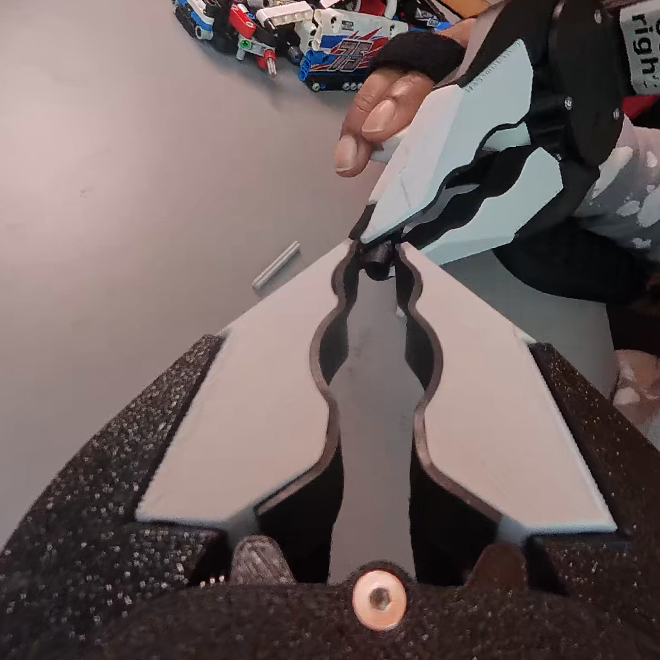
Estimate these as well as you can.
(1) need distance the spot at (x=492, y=569) to the spot at (x=100, y=195)
Use inches. A rough figure will do.
Solution: I'd say 9in.
(2) distance from camera to the spot at (x=358, y=587)? Use inches. A rough figure will do.
Solution: Roughly 2in from the viewpoint.
(3) Find the depth of the spot at (x=492, y=569). Use inches. A rough figure will do.
Solution: The depth is 2in.
(4) What depth would a depth sensor at the camera report for the spot at (x=19, y=257)? Use inches. A rough figure will do.
Solution: Maybe 7in.
(5) Depth of the spot at (x=450, y=567) from the viewer? Use inches. A rough figure will do.
Solution: I'd estimate 8in.
(6) How far is the spot at (x=474, y=490) from me, looking through this camera? Use inches. A rough figure will do.
Solution: About 3in.
(7) For this image, determine the depth of the spot at (x=100, y=195). Use inches. A rough figure will do.
Solution: I'd estimate 9in.
(8) Range to the spot at (x=48, y=266)? Use inches. A rough figure will do.
Solution: Its depth is about 8in.
